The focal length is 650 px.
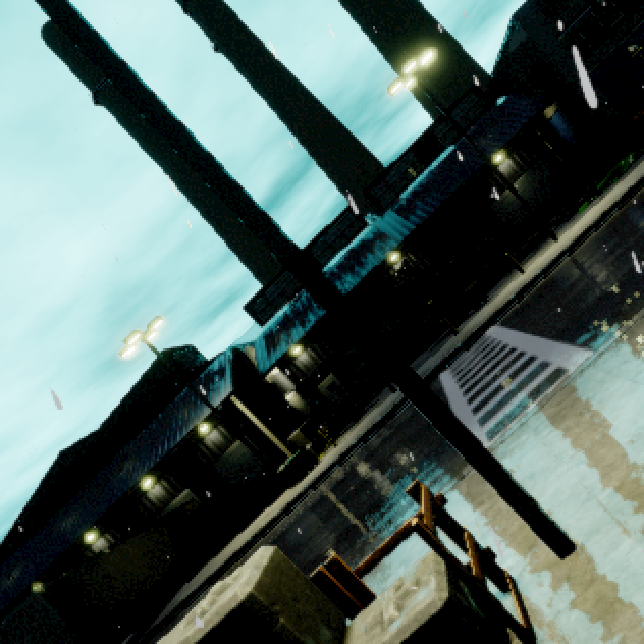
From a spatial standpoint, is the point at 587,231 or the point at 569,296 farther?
the point at 587,231

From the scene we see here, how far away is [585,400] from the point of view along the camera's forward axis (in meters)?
8.03

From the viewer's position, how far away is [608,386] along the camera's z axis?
7799 mm

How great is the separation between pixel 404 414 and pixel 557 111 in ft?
86.9

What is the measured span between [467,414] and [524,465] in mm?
6764

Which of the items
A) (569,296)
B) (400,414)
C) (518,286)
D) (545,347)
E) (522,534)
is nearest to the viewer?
(522,534)

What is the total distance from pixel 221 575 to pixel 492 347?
47.7ft

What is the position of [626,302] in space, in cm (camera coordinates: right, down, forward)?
(573, -36, 1163)

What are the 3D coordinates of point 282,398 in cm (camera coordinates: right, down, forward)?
(-220, 480, 4005)

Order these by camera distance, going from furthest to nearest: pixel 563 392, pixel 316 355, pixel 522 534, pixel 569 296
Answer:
pixel 316 355 → pixel 569 296 → pixel 563 392 → pixel 522 534

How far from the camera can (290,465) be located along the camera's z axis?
29.8 meters

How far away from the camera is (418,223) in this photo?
38840 millimetres

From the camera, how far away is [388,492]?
14.3 metres

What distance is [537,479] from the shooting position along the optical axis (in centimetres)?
709

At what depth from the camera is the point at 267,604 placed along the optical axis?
15.1 feet

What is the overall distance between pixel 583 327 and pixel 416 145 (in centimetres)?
3685

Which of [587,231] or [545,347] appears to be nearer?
[545,347]

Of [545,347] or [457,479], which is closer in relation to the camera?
[457,479]

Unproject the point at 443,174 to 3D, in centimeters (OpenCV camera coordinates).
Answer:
(790, -915, 4192)

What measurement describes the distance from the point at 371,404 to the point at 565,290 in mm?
18567

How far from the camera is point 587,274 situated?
17.4 meters

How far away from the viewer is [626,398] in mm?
6979

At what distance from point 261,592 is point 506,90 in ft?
153
